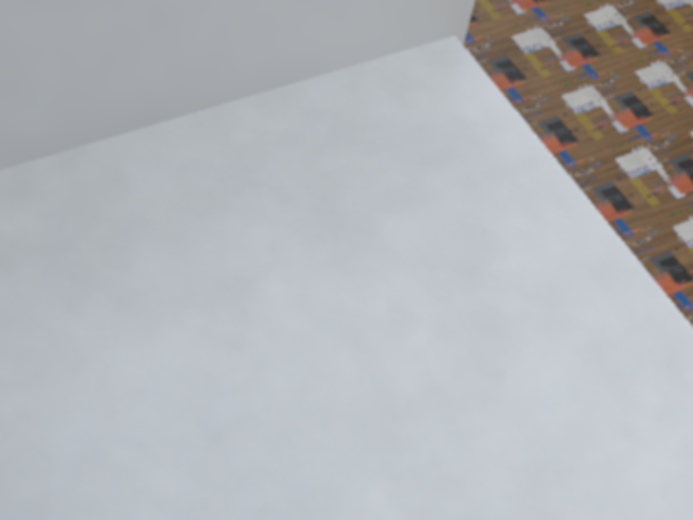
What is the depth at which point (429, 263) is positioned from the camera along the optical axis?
3.102ft

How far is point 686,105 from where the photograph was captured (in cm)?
246.2

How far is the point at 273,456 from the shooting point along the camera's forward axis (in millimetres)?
831

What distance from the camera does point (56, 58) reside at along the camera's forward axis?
2.945 ft
